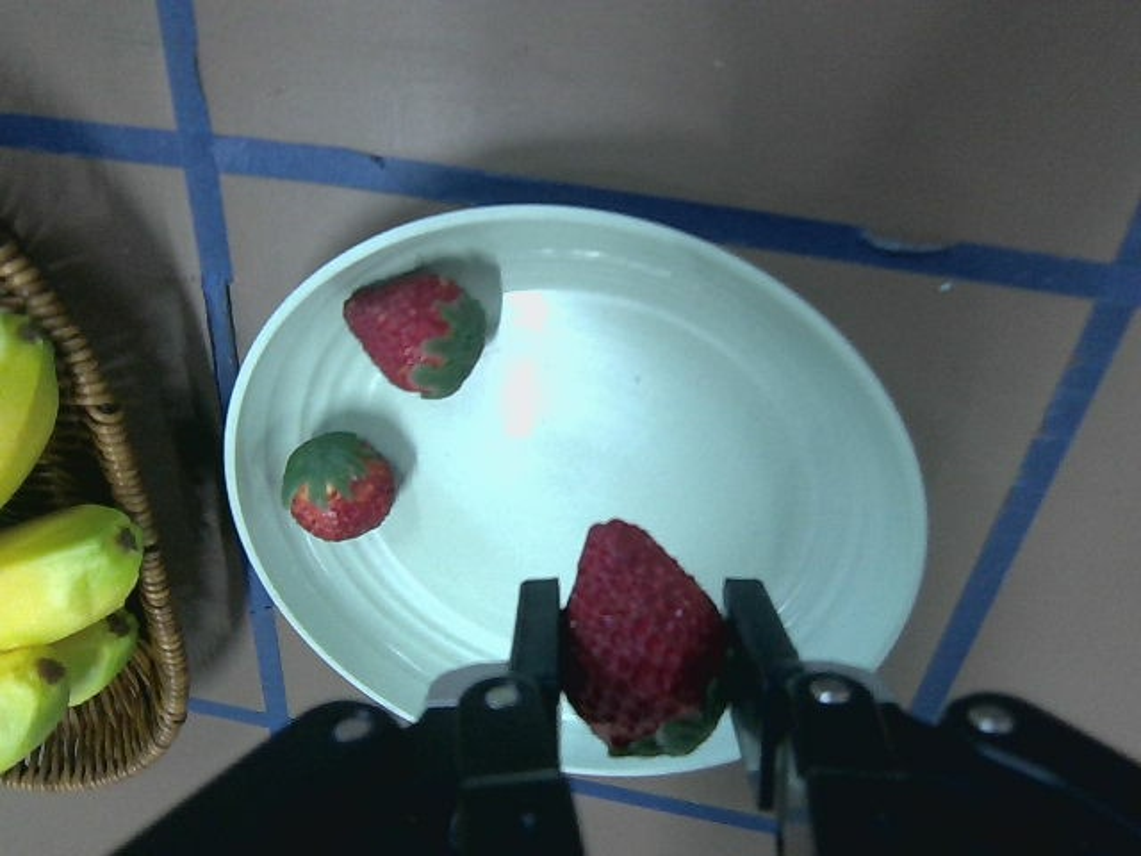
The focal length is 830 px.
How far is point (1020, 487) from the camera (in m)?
0.23
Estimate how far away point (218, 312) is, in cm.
24.6
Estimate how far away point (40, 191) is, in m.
0.23
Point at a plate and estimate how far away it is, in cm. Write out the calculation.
Pixel: (655, 387)
Opposite edges: (227, 488), (895, 413)
Span in the image = √((895 − 227)² + (488 − 413)²) = 672 px
True span ≈ 18.5 cm
Distance from the camera = focal length × true span ÷ span in the image = 830 × 18.5 ÷ 672 = 22.8 cm
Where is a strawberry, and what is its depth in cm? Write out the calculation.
Pixel: (644, 637)
Opposite edges: (642, 754), (648, 534)
Span in the image = √((648 − 642)² + (754 − 534)²) = 220 px
True span ≈ 3.8 cm
Distance from the camera = focal length × true span ÷ span in the image = 830 × 3.8 ÷ 220 = 14.3 cm
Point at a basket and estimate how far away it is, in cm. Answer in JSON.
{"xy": [125, 726], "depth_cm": 31.1}
